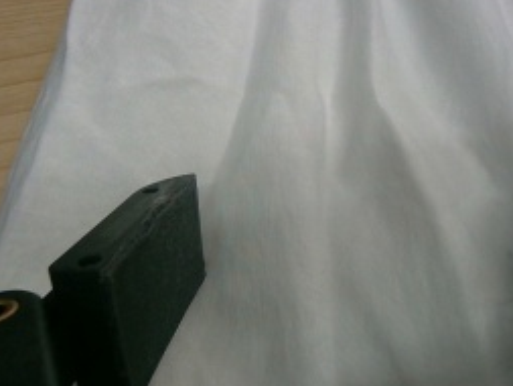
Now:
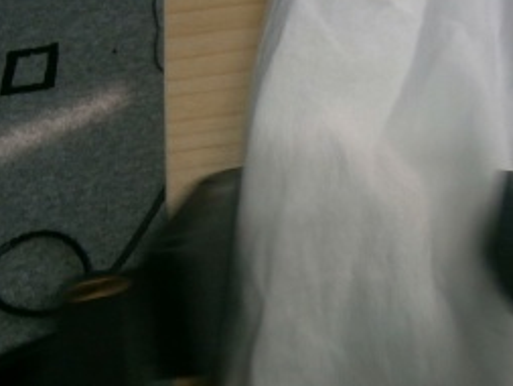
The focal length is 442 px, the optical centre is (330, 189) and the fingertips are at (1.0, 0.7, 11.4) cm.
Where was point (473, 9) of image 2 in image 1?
[298, 72]
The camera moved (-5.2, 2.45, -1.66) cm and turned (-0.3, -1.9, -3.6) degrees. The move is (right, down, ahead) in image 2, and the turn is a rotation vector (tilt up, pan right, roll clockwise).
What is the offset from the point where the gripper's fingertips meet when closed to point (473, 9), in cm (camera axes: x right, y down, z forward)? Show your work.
Same point in image 1: (298, 72)
Lens distortion: small
Without the rotation = (298, 72) rotated by (0.3, 1.9, 3.6) degrees = (320, 68)
Disparity in x = 320 - 473 = -153 px
Pixels from centre = 320 - 330 = -10 px
Depth = (focal length * move right - pixels from centre * move ahead) / disparity = (442 * (-5.2) - (-10) * (-1.66)) / (-153) = (-2298.4 - 16.6) / (-153) = -2315 / (-153) = 15.1 cm
Right of the camera = (x - centre x) * depth / focal length = (473 - 330) * 15.1 / 442 = 4.9 cm
Down from the camera = (y - centre y) * depth / focal length = (9 - 189) * 15.1 / 442 = -6.1 cm
Offset = (right, down, depth) - fingertips = (4.9, -6.1, 15.1) - (1.0, 0.7, 11.4) = (3.9, -6.8, 3.7) cm
Between the fingers? no
